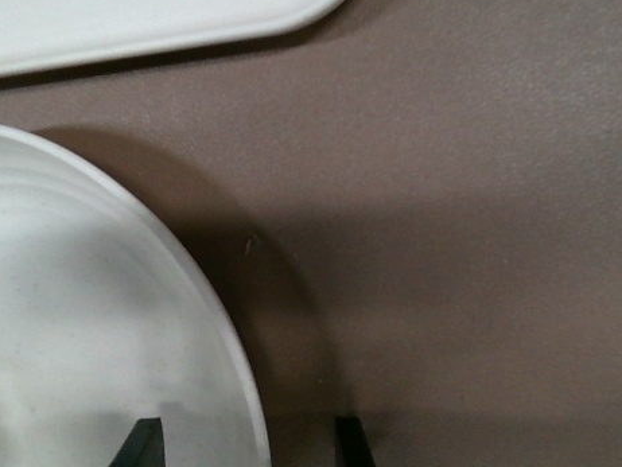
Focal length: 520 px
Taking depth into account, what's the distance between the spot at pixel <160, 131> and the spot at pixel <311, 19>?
~58 mm
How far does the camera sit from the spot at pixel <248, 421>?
~157 mm
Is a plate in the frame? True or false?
true
